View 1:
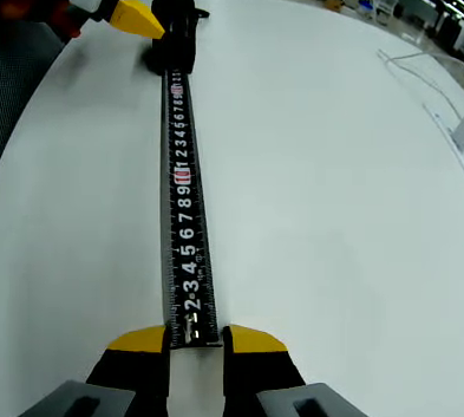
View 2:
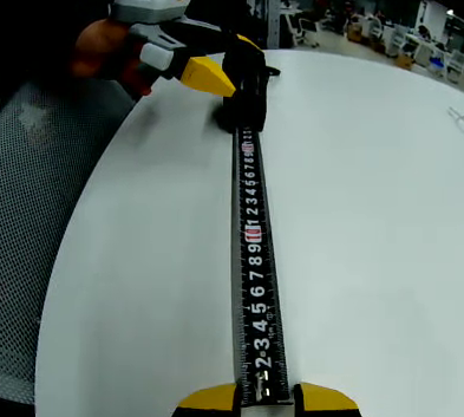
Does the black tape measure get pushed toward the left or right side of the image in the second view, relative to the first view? right
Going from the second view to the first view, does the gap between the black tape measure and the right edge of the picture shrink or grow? grow
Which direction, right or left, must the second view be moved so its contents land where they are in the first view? left
